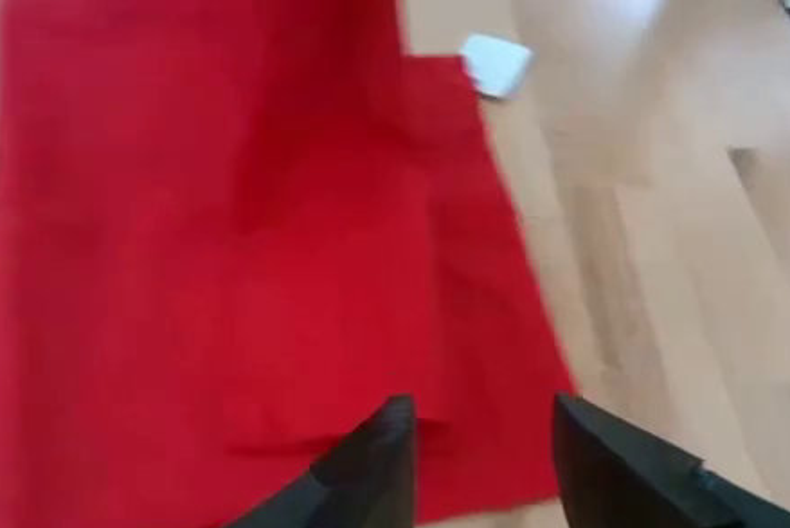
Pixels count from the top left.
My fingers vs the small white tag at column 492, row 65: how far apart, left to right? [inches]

0.9 in right

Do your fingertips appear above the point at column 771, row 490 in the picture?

yes

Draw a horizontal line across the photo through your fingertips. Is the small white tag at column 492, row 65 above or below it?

above

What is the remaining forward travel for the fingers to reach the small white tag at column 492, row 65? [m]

0.235 m

